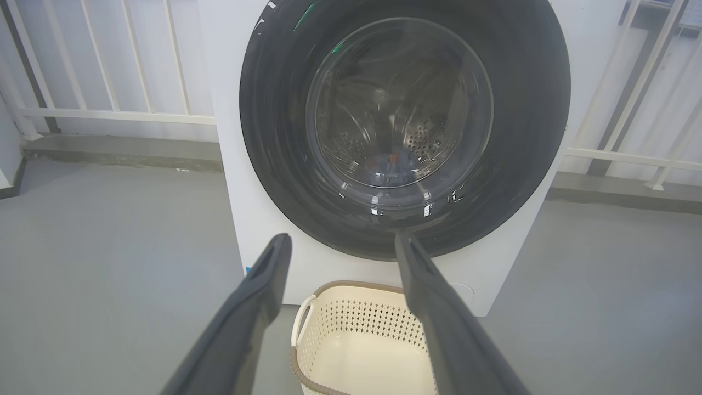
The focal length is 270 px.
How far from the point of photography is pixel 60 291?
24.47 inches

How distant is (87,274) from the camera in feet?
2.210

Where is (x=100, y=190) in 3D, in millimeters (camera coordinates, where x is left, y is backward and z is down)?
(993, -1030, -2)

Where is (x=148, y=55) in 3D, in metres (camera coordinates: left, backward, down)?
(0.775, -0.994, -0.522)

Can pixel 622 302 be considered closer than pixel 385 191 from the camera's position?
No

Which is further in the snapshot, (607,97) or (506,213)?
(607,97)

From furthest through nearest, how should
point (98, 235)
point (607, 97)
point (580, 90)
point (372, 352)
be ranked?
point (607, 97)
point (98, 235)
point (372, 352)
point (580, 90)

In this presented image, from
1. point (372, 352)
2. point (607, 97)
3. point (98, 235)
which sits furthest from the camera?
point (607, 97)

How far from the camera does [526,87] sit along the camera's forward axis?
0.356m

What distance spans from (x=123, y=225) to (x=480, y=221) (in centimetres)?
104.2

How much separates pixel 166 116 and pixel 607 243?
70.97 inches

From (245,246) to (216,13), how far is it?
0.410 m

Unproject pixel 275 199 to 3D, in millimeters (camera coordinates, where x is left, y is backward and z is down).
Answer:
(129, -459, 15)

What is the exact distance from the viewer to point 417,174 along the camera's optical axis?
0.480 m

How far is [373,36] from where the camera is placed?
36.8cm

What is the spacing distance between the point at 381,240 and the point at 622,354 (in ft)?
2.035

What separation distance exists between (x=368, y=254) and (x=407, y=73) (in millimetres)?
315

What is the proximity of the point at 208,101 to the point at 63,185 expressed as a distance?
2.283ft

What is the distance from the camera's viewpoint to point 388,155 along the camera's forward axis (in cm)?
47.7

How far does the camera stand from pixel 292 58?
37.2 cm

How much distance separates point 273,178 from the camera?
0.440 metres

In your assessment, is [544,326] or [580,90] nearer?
[580,90]

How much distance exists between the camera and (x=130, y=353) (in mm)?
513
